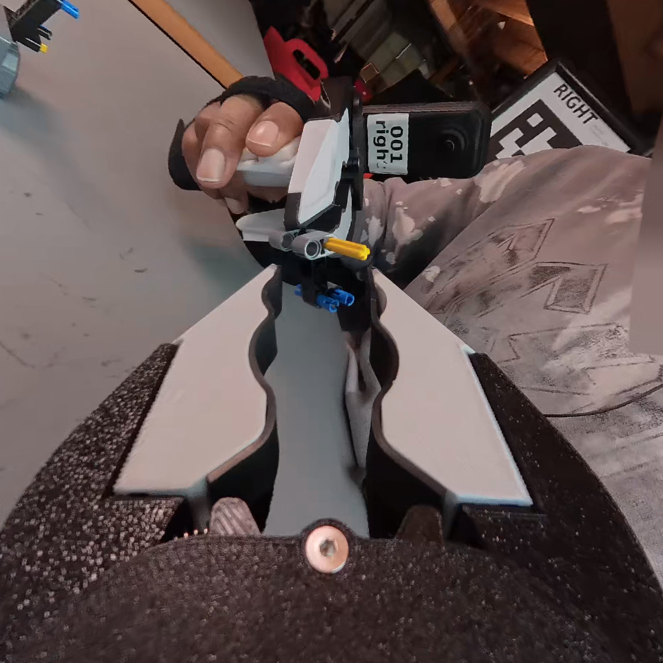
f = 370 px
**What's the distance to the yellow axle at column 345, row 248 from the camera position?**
123 mm

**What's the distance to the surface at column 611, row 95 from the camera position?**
3770 mm

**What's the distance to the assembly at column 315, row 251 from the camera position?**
130 mm

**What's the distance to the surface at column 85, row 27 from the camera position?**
336 mm

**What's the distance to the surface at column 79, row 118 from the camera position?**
256 mm

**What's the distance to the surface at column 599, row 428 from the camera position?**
217 mm

